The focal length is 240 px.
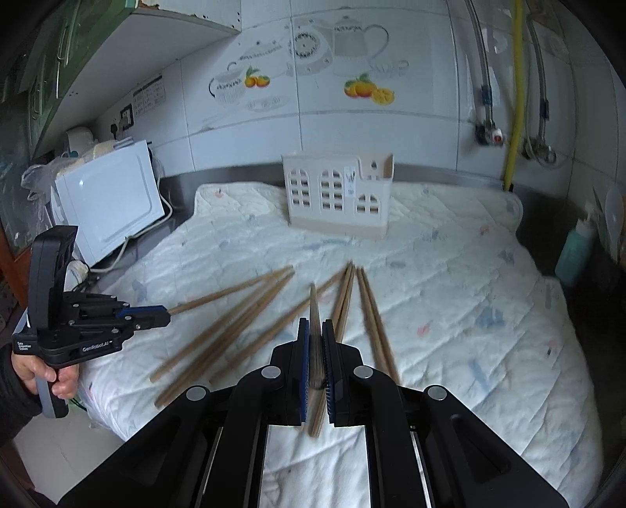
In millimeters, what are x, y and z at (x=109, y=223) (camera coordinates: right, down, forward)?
(-510, -107, 439)

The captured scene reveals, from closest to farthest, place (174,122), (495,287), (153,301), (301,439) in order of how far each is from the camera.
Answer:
(301,439) → (495,287) → (153,301) → (174,122)

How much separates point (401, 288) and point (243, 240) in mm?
290

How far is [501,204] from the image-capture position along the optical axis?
14.48 inches

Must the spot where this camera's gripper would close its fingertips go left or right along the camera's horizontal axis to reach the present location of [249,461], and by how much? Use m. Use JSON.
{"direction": "left", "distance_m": 0.016}

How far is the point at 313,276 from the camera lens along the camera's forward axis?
1.089 feet

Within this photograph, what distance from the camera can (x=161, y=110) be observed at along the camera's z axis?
0.50 m

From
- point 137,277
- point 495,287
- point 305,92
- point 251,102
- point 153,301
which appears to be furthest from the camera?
point 251,102

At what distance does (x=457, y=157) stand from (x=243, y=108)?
484 millimetres

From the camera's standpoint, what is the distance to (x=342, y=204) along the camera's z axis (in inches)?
15.69

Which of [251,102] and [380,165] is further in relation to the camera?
[251,102]

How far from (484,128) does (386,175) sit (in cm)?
23.4

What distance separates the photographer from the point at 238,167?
0.54 m

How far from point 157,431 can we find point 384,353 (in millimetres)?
207

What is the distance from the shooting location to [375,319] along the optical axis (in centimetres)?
25.3

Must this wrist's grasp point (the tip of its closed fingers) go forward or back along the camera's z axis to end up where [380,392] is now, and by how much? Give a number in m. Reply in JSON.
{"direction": "back", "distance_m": 0.060}

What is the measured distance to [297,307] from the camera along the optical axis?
0.28 m

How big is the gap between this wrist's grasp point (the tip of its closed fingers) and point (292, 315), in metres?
0.15

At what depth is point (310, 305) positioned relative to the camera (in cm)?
27.9

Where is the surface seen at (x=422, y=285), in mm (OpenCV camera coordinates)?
(147, 26, 298)

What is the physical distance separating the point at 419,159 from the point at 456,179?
0.09m

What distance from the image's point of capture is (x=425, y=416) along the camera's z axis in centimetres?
6.2

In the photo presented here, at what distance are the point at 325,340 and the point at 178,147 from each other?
710mm

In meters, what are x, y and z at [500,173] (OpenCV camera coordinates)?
(0.395, -0.196, 0.365)

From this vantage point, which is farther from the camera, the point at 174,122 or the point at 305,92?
the point at 174,122

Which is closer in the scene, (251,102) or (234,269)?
(234,269)

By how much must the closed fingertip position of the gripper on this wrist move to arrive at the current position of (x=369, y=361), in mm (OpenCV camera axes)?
(53, 54, 83)
